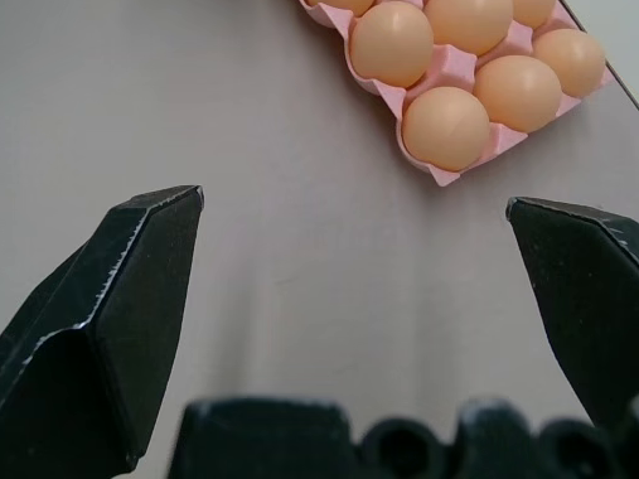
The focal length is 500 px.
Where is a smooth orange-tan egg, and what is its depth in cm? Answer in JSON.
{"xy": [572, 53], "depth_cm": 25.3}
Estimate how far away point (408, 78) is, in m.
0.235
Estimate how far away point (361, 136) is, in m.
0.254
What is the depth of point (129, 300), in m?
0.065
